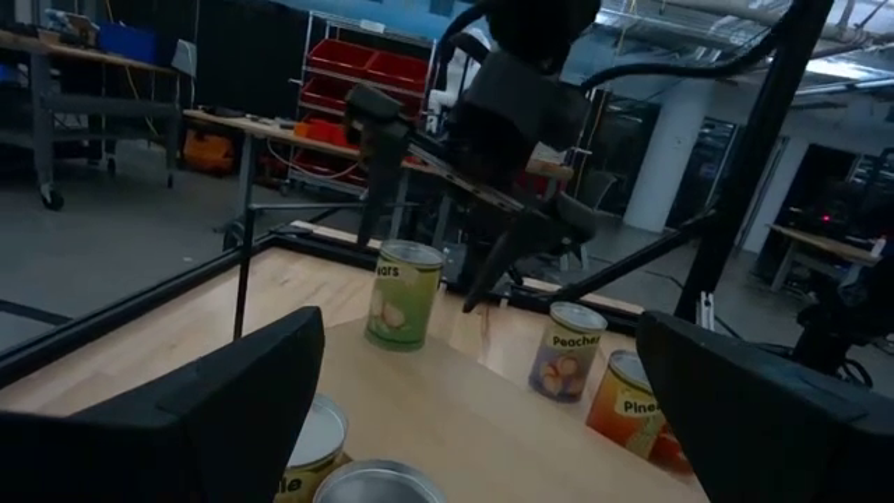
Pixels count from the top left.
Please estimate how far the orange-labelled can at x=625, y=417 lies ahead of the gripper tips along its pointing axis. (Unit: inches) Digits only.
9.8
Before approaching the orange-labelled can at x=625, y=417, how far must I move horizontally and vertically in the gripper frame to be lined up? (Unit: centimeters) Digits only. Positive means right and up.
(15.3, -23.0)
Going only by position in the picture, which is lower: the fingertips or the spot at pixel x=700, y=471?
the spot at pixel x=700, y=471
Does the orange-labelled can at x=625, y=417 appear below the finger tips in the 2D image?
yes
